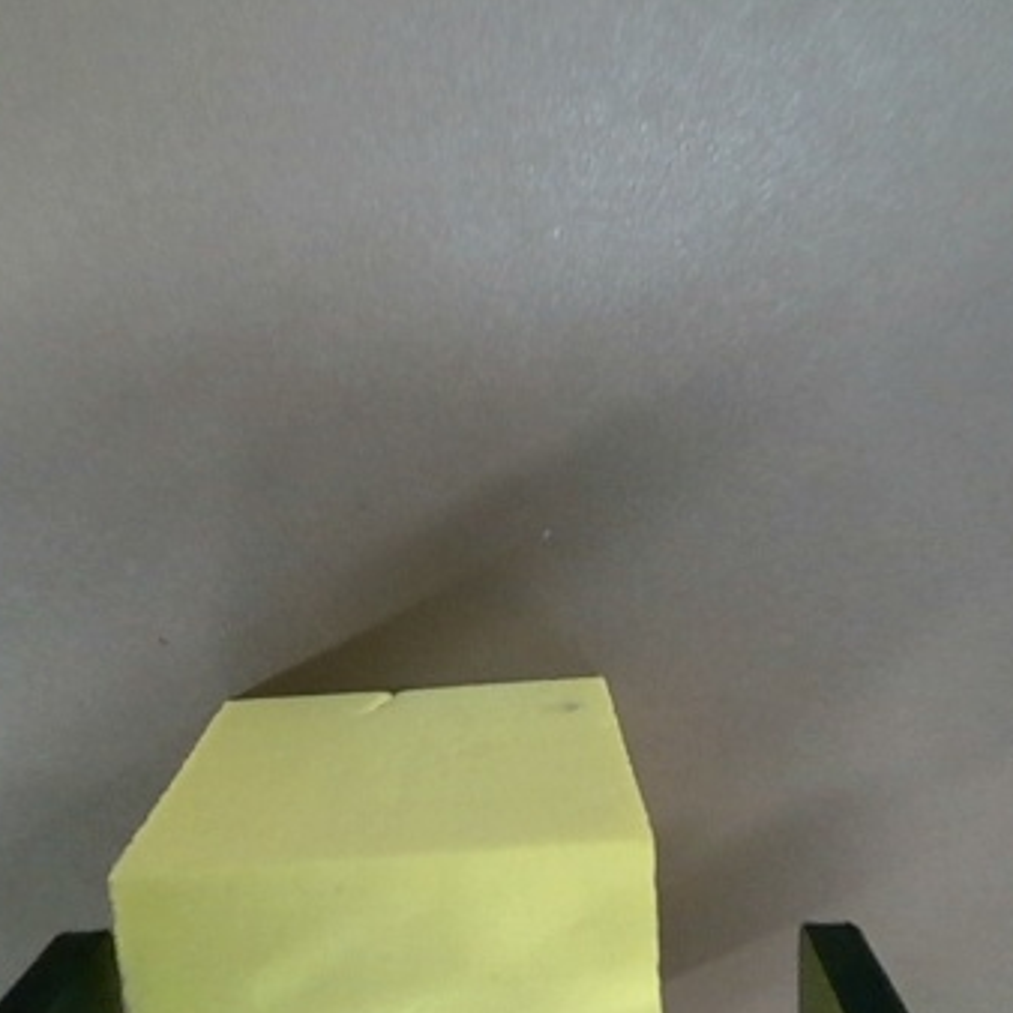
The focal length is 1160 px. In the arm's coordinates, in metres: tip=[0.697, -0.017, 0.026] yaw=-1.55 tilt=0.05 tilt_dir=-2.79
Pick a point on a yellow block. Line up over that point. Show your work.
Yellow block: at (388, 897)
Going straight down, the gripper lands at: (461, 948)
Gap right in the image ≈ -0.005 m
Gap up in the image ≈ 0.025 m
Image right, in the arm's axes = (cos(yaw), sin(yaw)) = (cos(-1.55), sin(-1.55)) = (0.021, -1.000)
Image up, in the arm's axes = (-sin(yaw), cos(yaw)) = (1.000, 0.021)
Move = gap right × image right + gap up × image up = -0.005 × (0.021, -1.000) + 0.025 × (1.000, 0.021) = (0.025, 0.006) m
Target = tip + move = (0.697, -0.017) + (0.025, 0.006) = (0.722, -0.011) m
Distance to move = √(0.025² + 0.006²) = 0.026 m
Lined up already (within 0.02 m)? 0.026 ≥ 0.02, so no
